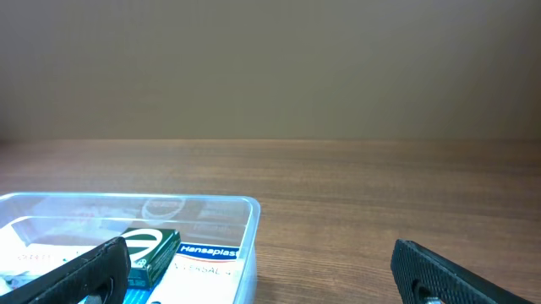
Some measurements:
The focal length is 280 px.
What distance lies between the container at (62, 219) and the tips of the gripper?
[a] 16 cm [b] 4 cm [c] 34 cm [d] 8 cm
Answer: [c] 34 cm
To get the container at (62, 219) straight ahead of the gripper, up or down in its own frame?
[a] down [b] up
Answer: [a] down
